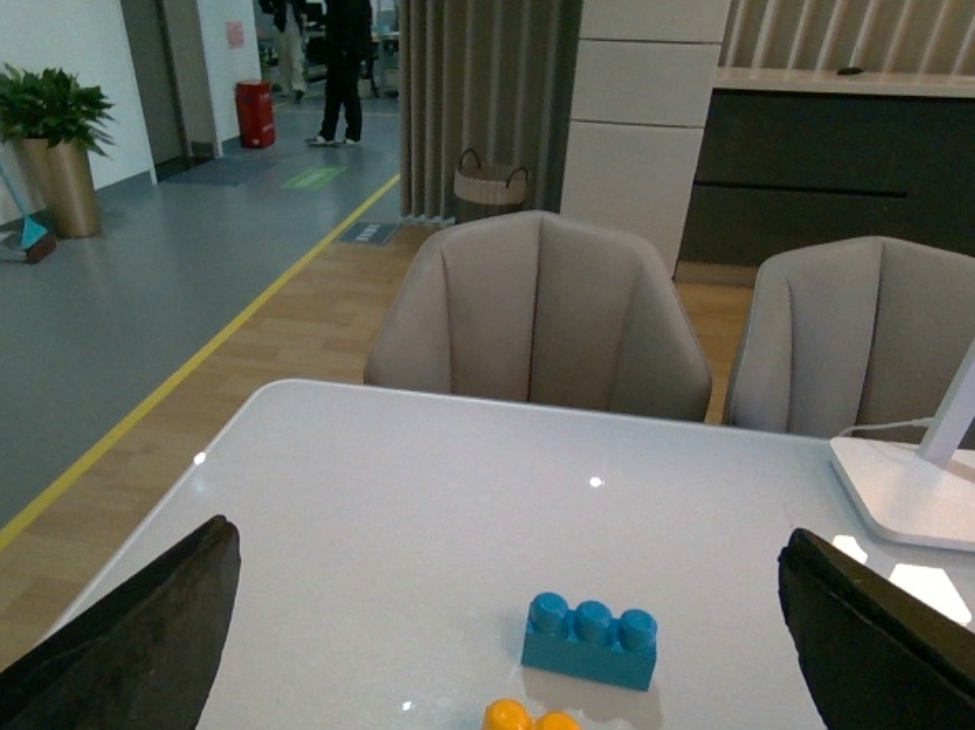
How does the arm need to move the fingertips, in the gripper frame, to reach the blue plastic brick @ 580,643?
right by 8.8cm, down by 30.9cm, forward by 24.2cm
